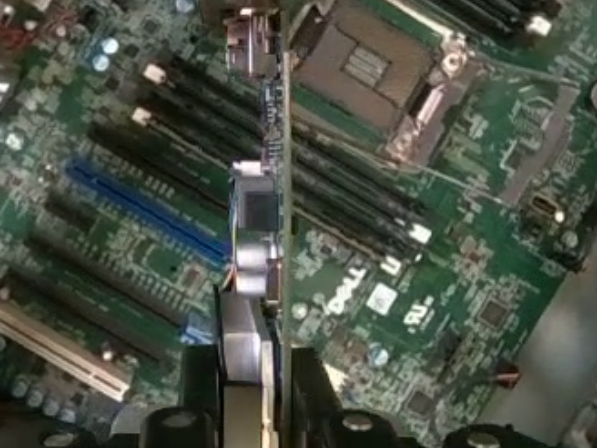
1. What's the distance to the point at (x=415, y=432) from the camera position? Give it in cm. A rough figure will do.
38
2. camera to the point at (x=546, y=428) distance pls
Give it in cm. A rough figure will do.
40
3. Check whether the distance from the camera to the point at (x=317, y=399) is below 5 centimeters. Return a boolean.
False
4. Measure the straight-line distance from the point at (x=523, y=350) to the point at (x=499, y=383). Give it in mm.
32
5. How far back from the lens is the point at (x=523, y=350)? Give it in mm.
394
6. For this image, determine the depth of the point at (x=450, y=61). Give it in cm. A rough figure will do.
36
